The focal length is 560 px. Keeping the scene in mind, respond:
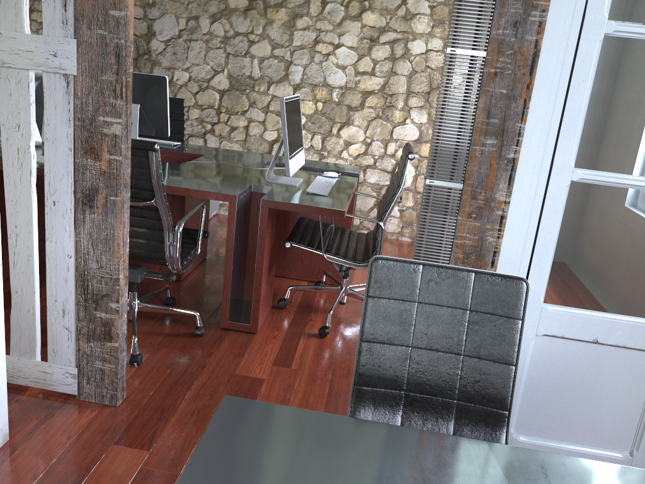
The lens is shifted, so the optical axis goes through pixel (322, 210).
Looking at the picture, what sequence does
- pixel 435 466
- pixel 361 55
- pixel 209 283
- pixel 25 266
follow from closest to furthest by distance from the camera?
pixel 435 466, pixel 25 266, pixel 209 283, pixel 361 55

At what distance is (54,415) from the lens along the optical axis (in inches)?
84.1

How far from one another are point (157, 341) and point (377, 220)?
1286 mm

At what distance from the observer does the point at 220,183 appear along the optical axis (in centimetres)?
298

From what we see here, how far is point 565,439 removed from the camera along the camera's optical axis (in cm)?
193

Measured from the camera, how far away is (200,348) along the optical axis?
2.73 metres

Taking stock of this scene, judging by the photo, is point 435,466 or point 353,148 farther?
point 353,148

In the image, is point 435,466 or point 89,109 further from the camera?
point 89,109

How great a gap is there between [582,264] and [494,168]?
0.43 metres

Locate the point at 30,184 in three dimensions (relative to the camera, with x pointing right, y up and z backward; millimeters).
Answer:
(-1072, 97, -2048)

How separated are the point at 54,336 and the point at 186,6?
3.29 meters

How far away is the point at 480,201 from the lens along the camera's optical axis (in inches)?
68.8

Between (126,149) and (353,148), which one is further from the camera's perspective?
(353,148)

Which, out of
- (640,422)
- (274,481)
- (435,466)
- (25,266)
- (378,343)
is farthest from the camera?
(25,266)

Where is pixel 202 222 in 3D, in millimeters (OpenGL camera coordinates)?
(-599, -60, -2784)

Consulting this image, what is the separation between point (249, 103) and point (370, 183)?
4.08 ft

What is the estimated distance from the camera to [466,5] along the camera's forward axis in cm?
164

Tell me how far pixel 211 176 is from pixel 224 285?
63cm

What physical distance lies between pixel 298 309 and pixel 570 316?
5.83ft

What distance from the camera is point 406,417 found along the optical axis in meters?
1.51

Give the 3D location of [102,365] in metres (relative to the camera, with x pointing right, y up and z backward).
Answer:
(-0.86, -0.61, -2.19)

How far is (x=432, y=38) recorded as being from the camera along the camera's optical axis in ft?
14.6

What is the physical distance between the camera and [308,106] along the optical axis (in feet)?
15.4
